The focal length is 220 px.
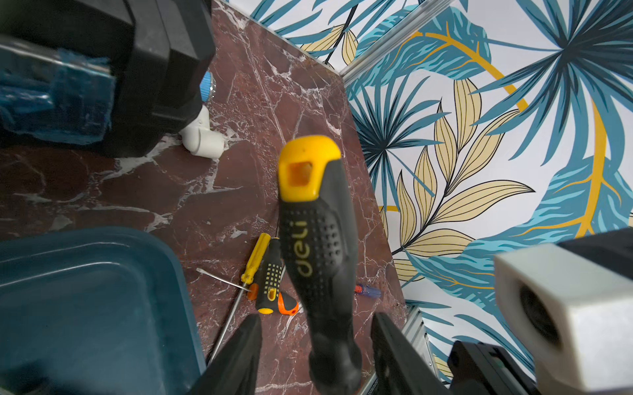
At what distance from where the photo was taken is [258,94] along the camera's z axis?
1.354 feet

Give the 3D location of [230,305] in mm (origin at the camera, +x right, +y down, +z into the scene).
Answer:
(-107, 128, 278)

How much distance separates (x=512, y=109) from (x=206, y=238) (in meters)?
0.67

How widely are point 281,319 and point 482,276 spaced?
52.5cm

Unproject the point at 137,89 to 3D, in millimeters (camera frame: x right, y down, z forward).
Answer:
(-113, -64, 140)

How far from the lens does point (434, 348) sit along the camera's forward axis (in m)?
0.65

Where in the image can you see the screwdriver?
(318, 239)

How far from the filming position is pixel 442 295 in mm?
622

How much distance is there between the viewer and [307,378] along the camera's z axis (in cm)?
32.8

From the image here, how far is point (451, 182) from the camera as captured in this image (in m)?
0.59

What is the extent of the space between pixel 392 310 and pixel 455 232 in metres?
0.26

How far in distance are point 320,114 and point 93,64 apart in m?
0.47

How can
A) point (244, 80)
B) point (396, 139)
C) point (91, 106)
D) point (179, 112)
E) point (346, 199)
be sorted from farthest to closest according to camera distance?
point (396, 139) → point (244, 80) → point (179, 112) → point (91, 106) → point (346, 199)

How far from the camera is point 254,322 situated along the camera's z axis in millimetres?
87

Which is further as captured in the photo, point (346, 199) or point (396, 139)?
point (396, 139)

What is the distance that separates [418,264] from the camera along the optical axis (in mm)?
660

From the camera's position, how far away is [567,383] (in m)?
0.07

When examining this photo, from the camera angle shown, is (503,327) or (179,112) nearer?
(179,112)
